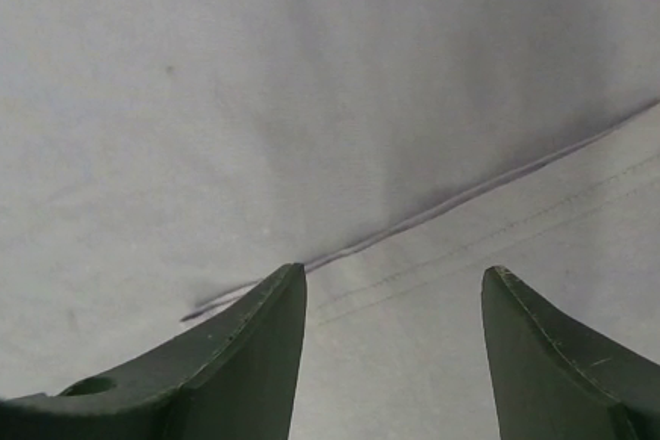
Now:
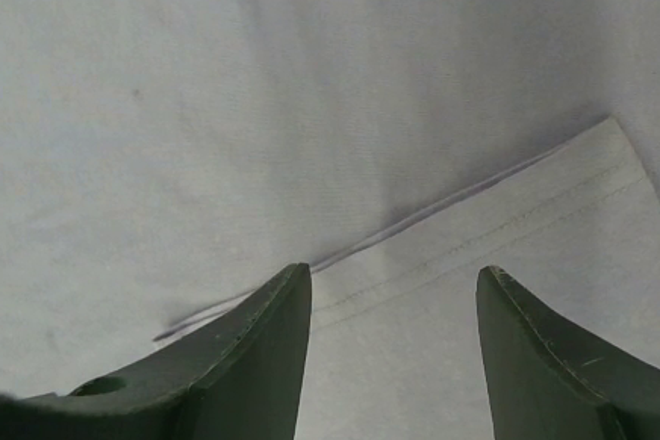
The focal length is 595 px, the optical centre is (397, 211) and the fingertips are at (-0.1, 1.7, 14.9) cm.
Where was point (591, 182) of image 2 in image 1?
[640, 167]
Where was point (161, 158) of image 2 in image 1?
[193, 135]
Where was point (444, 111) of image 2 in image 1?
[490, 92]
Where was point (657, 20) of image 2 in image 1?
out of view
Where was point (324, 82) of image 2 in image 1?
[367, 61]
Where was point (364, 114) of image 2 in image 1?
[407, 94]
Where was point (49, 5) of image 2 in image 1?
out of view
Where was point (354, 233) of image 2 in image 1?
[395, 214]
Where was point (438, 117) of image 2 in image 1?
[484, 98]
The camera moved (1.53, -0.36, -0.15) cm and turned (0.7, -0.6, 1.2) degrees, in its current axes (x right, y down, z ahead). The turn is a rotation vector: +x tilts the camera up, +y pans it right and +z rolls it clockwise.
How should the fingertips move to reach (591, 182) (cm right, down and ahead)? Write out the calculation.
In image 1: (640, 167)
Lens distortion: small
Without the rotation = (640, 167) rotated by (-0.7, 0.6, -1.2) degrees = (646, 169)
Disparity in x = 646 − 591 = 55 px
Pixels from centre = 646 − 397 = 249 px
Depth = (focal length × move right − pixels from centre × move ahead) / disparity = (595 × 1.53 − 249 × (-0.15)) / 55 = (910.35 − (-37.35)) / 55 = 947.7 / 55 = 17.2 cm
Right of the camera = (x − centre x) × depth / focal length = (591 − 397) × 17.2 / 595 = 5.6 cm
Down from the camera = (y − centre y) × depth / focal length = (182 − 211) × 17.2 / 595 = -0.8 cm
From the fingertips = (right, down, depth) − fingertips = (5.6, -0.8, 17.2) − (-0.1, 1.7, 14.9) = (5.7, -2.5, 2.3) cm
Would closing now pinch that exact spot? no
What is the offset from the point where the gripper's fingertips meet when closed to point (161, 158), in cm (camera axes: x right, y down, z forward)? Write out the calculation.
In image 1: (193, 135)
Lens distortion: small
Without the rotation = (193, 135) rotated by (-0.7, 0.6, -1.2) degrees = (199, 147)
Disparity in x = 199 − 161 = 38 px
Pixels from centre = 199 − 397 = -198 px
Depth = (focal length × move right − pixels from centre × move ahead) / disparity = (595 × 1.53 − (-198) × (-0.15)) / 38 = (910.35 − 29.7) / 38 = 880.65 / 38 = 23.2 cm
Right of the camera = (x − centre x) × depth / focal length = (161 − 397) × 23.2 / 595 = -9.2 cm
Down from the camera = (y − centre y) × depth / focal length = (158 − 211) × 23.2 / 595 = -2.1 cm
From the fingertips = (right, down, depth) − fingertips = (-9.2, -2.1, 23.2) − (-0.1, 1.7, 14.9) = (-9.1, -3.8, 8.3) cm
Would closing now pinch that exact spot? no
